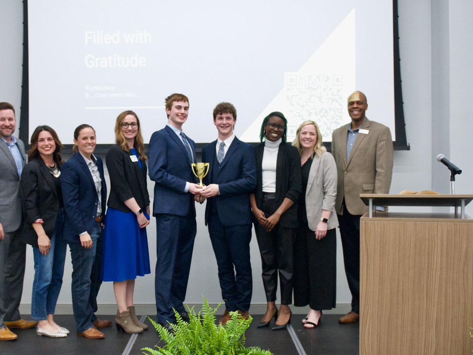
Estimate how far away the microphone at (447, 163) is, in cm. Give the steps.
Edge pixels: (437, 155), (460, 174)
True size parallel to the image plane ≈ 16.6 cm
Size in pixels = √((460 − 437)² + (174 − 155)²) = 30 px
Focal length ≈ 460 px
Depth = focal length × true size ÷ size in pixels = 460 × 16.6 ÷ 30 = 254.5 cm
